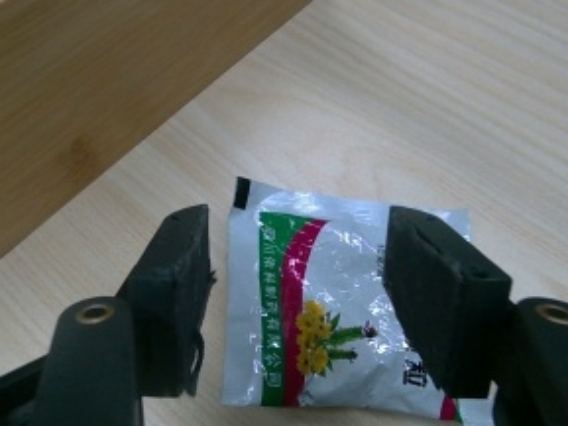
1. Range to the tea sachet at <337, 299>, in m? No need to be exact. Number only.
0.13
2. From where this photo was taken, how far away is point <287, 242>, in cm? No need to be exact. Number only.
14
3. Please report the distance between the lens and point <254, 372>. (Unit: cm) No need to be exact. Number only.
12
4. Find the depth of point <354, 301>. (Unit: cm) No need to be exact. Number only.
13
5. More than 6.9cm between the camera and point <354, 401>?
yes
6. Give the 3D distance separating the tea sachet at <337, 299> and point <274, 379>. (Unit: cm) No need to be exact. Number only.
3
